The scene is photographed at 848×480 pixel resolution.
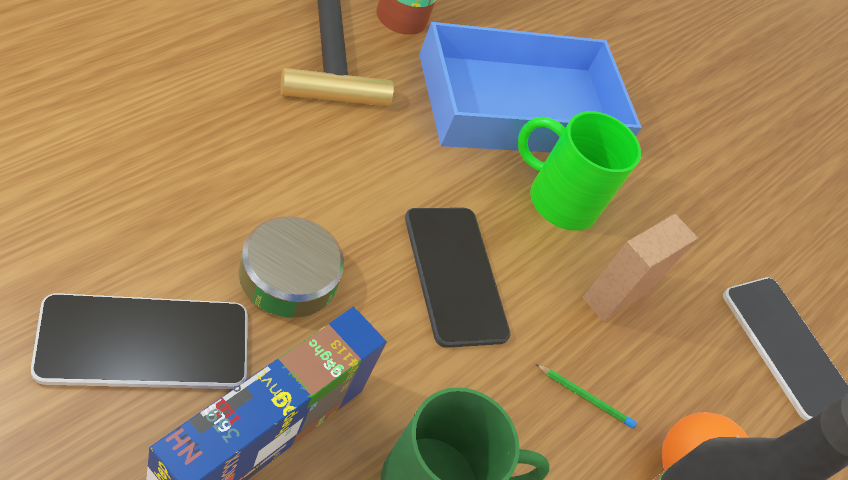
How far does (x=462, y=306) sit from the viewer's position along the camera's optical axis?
0.780 meters

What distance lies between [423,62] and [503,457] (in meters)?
0.476

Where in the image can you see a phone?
(456, 277)

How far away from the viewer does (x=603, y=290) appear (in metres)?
0.808

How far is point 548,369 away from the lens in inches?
30.27

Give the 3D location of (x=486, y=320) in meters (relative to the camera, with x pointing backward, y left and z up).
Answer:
(-0.778, -0.055, -0.071)

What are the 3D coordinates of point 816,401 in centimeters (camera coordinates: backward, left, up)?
(-83.1, -37.1, -15.2)

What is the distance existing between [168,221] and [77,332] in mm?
131

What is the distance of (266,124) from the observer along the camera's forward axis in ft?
2.787

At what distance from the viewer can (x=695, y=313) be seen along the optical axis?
2.833 feet

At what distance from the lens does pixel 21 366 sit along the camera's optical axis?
2.125 ft

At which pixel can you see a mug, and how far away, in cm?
(574, 177), 82.7 cm

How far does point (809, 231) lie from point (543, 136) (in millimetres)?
328

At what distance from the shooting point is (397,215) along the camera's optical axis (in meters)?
0.830

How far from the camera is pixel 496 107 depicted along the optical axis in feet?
3.120

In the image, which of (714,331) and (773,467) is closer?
(773,467)

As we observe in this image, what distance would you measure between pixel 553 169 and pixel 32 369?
486mm

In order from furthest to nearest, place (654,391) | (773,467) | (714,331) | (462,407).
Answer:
(714,331) > (654,391) > (462,407) > (773,467)

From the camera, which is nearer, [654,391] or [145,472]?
[145,472]
